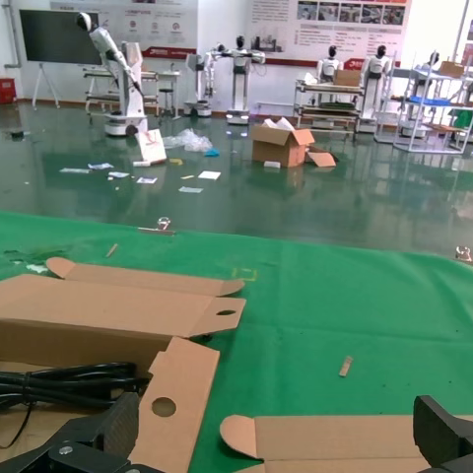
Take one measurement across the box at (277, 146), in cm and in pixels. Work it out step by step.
True size ≈ 54.2 cm
Endpoints: (253, 145), (305, 148)
Size in pixels = √((305 − 253)² + (148 − 145)²) = 52 px
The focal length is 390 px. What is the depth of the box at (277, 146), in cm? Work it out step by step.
Depth = focal length × true size ÷ size in pixels = 390 × 54.2 ÷ 52 = 406.5 cm
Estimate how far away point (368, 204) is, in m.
3.304
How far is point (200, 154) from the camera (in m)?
4.337
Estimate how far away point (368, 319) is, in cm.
53.3
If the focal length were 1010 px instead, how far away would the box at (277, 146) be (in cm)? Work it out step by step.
Depth = focal length × true size ÷ size in pixels = 1010 × 54.2 ÷ 52 = 1052.7 cm
